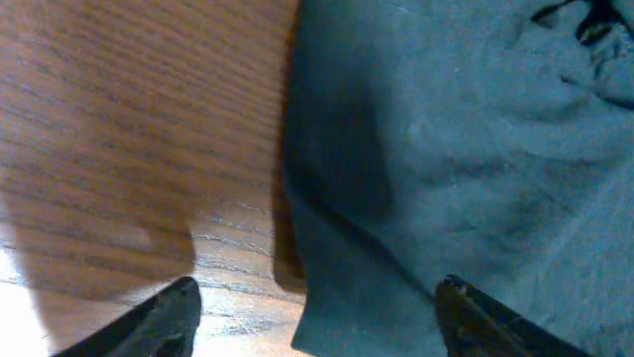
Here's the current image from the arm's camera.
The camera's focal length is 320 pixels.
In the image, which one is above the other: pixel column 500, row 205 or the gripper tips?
pixel column 500, row 205
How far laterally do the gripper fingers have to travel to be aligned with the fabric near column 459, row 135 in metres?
right 0.06
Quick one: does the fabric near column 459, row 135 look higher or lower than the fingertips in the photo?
higher
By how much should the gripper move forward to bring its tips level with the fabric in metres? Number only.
0.07
